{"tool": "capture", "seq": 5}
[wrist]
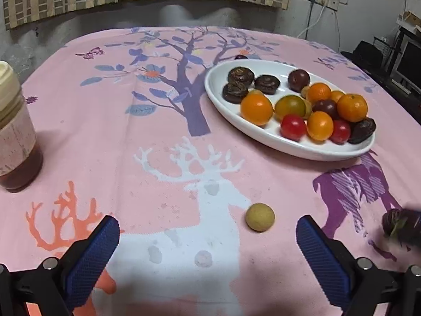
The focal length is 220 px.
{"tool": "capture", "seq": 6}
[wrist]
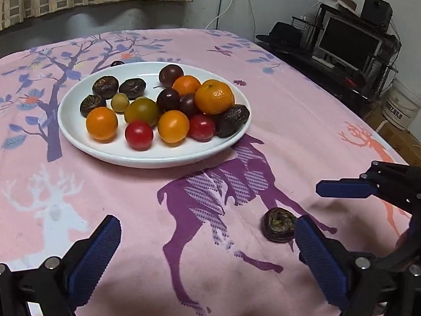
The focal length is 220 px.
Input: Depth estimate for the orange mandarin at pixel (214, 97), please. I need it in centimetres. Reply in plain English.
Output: 22.8 cm from the camera.
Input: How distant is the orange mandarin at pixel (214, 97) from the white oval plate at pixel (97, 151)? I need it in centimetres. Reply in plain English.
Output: I'd say 13.2 cm.
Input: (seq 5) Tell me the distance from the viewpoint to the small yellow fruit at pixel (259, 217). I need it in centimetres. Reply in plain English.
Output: It's roughly 16.0 cm from the lens.
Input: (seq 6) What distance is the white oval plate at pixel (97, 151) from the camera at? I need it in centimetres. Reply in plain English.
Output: Looks like 17.8 cm.
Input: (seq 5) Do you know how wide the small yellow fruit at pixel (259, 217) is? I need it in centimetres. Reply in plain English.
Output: Best guess: 2.3 cm.
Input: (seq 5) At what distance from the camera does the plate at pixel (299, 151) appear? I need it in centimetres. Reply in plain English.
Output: It's 19.9 cm away.
